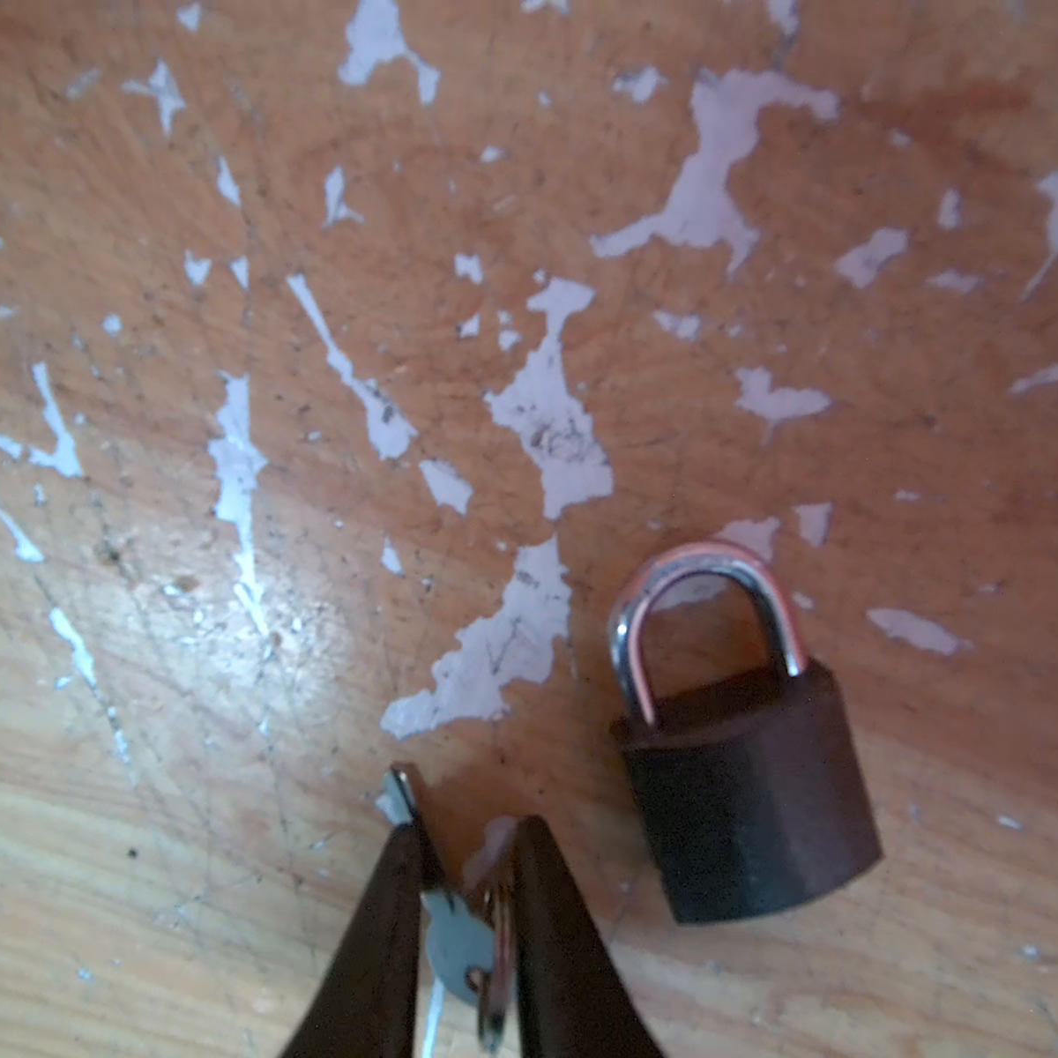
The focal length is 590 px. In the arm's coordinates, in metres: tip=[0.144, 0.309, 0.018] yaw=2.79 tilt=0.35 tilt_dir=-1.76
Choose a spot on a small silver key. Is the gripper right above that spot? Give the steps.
Small silver key: pixel (457, 944)
Going straight down, the gripper lands at: (467, 833)
Error right in the image ≈ -0.002 m
Error up in the image ≈ -0.016 m
Image right, in the arm's axes = (cos(yaw), sin(yaw)) = (cos(2.79), sin(2.79)) = (-0.939, 0.344)
Image up, in the arm's axes = (-sin(yaw), cos(yaw)) = (-0.344, -0.939)
Move = error right × image right + error up × image up = -0.002 × (-0.939, 0.344) + (-0.016) × (-0.344, -0.939) = (0.007, 0.014) m
Target = tip + move = (0.144, 0.309) + (0.007, 0.014) = (0.151, 0.323) m
Length of the move = √(0.007² + 0.014²) = 0.016 m
Lined up (within 0.02 m)? 0.016 < 0.02, so yes
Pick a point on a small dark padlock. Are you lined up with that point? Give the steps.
Small dark padlock: pixel (743, 787)
Going straight down, the gripper lands at: (467, 833)
Error right in the image ≈ 0.039 m
Error up in the image ≈ 0.015 m
Image right, in the arm's axes = (cos(yaw), sin(yaw)) = (cos(2.79), sin(2.79)) = (-0.939, 0.344)
Image up, in the arm's axes = (-sin(yaw), cos(yaw)) = (-0.344, -0.939)
Move = error right × image right + error up × image up = 0.039 × (-0.939, 0.344) + 0.015 × (-0.344, -0.939) = (-0.042, -0.001) m
Target = tip + move = (0.144, 0.309) + (-0.042, -0.001) = (0.102, 0.308) m
Length of the move = √((-0.042)² + (-0.001)²) = 0.042 m
Lined up (within 0.02 m)? 0.042 ≥ 0.02, so no
